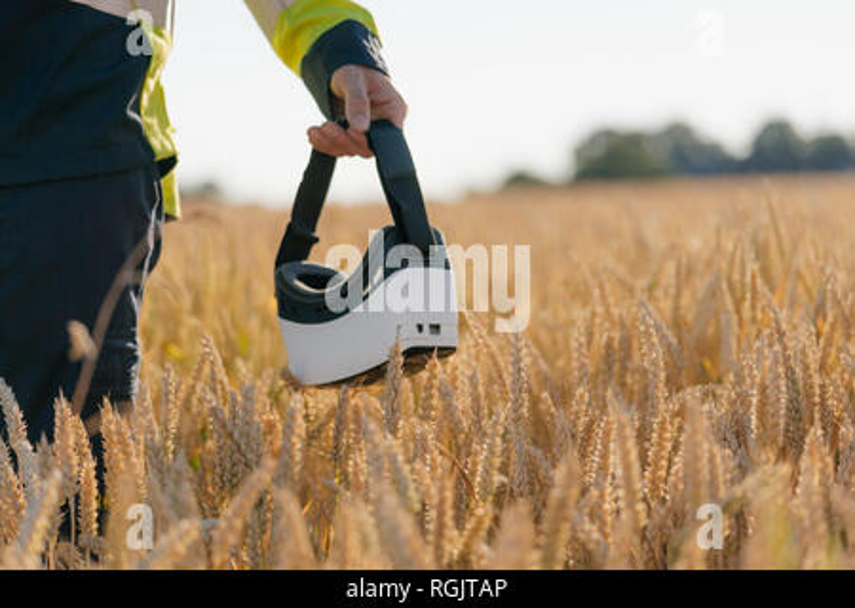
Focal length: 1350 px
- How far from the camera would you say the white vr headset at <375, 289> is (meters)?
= 1.44
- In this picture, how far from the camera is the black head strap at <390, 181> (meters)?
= 1.44
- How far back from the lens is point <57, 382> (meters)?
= 1.60
